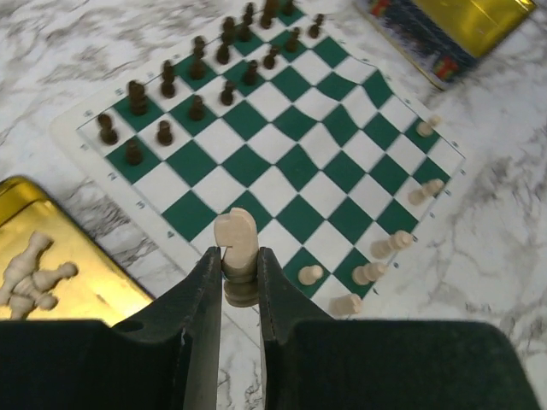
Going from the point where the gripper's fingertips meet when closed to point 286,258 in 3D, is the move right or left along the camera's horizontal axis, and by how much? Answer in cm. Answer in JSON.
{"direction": "right", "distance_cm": 2.5}

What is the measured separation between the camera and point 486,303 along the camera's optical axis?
377mm

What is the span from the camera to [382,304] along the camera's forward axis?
13.67 inches

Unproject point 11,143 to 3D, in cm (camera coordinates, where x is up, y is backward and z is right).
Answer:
(5.4, -31.1, -22.8)

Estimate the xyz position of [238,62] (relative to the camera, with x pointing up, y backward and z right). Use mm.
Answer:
(154, -400, -39)

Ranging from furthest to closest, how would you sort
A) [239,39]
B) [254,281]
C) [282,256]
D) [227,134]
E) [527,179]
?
[527,179] → [239,39] → [227,134] → [282,256] → [254,281]

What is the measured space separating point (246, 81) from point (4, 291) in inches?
11.32

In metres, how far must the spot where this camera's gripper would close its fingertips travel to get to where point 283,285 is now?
0.049

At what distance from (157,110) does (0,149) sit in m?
0.139

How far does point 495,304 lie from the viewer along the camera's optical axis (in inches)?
14.96

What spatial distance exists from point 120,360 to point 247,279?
101 millimetres

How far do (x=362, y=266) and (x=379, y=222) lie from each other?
5.6 centimetres

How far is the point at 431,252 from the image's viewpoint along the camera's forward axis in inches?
15.00

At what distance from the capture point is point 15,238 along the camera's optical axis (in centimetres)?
28.3

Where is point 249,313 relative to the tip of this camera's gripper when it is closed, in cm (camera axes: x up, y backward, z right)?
(-7.1, -16.4, -0.8)

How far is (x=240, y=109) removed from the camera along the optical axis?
38.0 centimetres

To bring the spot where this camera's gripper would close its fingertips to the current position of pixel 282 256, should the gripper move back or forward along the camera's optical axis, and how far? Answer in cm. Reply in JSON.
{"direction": "forward", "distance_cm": 18.9}

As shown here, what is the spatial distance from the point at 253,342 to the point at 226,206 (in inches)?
4.75

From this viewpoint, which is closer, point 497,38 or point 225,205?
point 225,205

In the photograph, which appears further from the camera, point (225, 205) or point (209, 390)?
point (225, 205)

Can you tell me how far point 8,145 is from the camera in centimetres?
30.9

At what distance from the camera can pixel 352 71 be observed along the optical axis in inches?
17.14

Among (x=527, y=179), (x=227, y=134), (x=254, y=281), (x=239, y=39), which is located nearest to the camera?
(x=254, y=281)

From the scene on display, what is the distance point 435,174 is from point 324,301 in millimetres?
198

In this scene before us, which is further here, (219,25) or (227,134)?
(219,25)

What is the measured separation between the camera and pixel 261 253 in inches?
5.31

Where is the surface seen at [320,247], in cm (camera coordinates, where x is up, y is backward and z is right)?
(-4.0, -35.0, 4.3)
